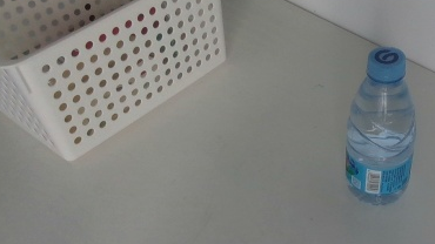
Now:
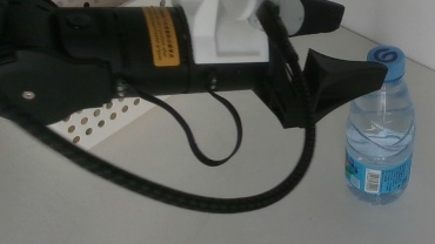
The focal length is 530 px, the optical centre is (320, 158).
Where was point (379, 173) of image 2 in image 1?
[379, 173]
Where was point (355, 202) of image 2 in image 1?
[356, 202]
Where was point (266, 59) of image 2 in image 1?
moved
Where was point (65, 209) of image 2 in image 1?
[66, 209]
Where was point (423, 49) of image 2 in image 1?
[424, 51]
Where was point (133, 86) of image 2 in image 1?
moved
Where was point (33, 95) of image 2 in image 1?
moved
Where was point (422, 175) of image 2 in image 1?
[423, 176]
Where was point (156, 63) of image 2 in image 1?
moved
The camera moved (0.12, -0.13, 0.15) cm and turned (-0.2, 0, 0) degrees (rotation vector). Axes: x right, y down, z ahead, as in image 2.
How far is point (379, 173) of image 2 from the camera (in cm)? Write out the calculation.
In image 1: (379, 173)
Lens distortion: small
With the camera's turn undone = (379, 173) rotated by (0.2, 0, 0) degrees = (379, 171)
Parallax in y = 171 - 173 = -2 px, too small to triangulate
Depth ≈ 48.6 cm
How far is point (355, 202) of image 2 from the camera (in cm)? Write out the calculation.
In image 1: (356, 202)
Lens distortion: small
With the camera's turn undone = (356, 202) rotated by (0.2, 0, 0) degrees = (356, 200)
Parallax in y = 200 - 202 = -2 px, too small to triangulate
Depth ≈ 53.7 cm
